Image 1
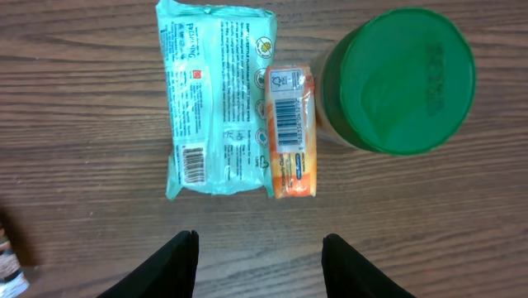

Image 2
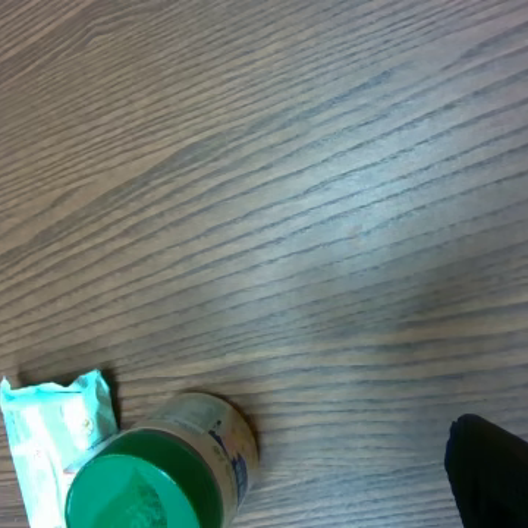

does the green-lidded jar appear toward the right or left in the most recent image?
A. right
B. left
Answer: B
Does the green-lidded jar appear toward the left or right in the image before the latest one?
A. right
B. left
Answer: A
